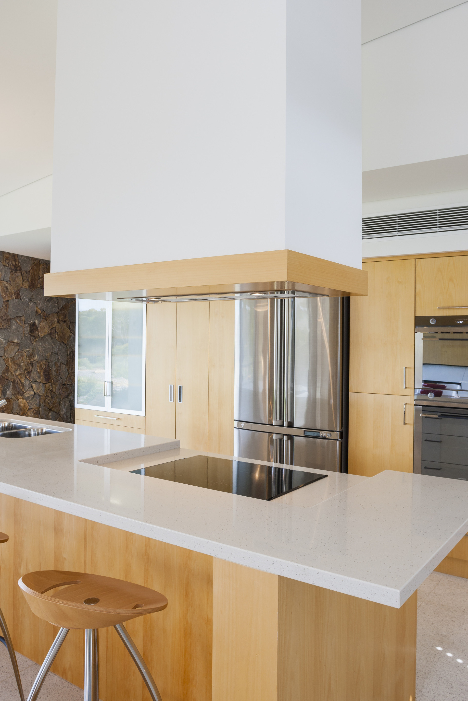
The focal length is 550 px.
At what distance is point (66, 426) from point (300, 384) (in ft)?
4.93

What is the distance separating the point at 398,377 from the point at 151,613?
2293mm

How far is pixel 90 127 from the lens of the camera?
2131mm

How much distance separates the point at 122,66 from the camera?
2.01m

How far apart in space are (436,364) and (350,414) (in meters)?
0.66

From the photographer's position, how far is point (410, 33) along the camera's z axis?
253 centimetres

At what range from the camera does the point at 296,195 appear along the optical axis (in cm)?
161

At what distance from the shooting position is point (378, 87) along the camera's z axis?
2656 millimetres

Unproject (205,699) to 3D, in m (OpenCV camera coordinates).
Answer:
(-0.09, 1.09, 1.76)

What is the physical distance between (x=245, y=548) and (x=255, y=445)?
104 inches

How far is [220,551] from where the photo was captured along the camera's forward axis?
4.24 ft

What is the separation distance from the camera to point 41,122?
3574 millimetres

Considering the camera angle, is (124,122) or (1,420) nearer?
(124,122)

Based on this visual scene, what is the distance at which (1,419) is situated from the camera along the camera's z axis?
11.0ft

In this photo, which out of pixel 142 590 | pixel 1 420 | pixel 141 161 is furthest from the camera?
pixel 1 420

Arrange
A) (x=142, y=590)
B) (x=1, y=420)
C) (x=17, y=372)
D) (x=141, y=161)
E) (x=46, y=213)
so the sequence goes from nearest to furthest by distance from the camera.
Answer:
1. (x=142, y=590)
2. (x=141, y=161)
3. (x=1, y=420)
4. (x=46, y=213)
5. (x=17, y=372)

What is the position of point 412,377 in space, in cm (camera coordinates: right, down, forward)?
(112, 17, 340)

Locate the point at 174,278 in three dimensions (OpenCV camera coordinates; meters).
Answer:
(-0.20, -0.24, 1.81)

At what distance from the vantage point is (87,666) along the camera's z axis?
146 cm

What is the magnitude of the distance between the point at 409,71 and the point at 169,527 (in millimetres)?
2343

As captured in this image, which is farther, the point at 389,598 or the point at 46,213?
the point at 46,213

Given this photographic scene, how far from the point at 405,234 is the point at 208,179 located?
6.46 feet

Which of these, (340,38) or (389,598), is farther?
(340,38)
